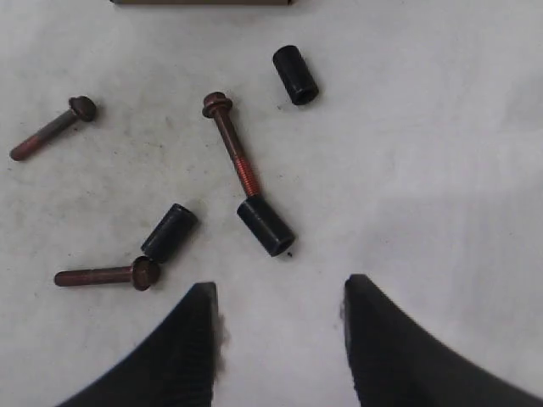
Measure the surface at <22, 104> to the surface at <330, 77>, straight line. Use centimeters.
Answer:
That's roughly 24.5 centimeters.
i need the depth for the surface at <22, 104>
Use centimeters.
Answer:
Roughly 33.4 centimeters from the viewpoint.
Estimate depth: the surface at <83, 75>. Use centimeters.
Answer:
Its depth is about 32.3 centimeters.
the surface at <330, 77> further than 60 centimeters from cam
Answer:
No
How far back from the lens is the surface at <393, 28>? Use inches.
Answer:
10.2 inches, roughly.
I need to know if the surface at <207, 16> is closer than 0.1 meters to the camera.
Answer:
No
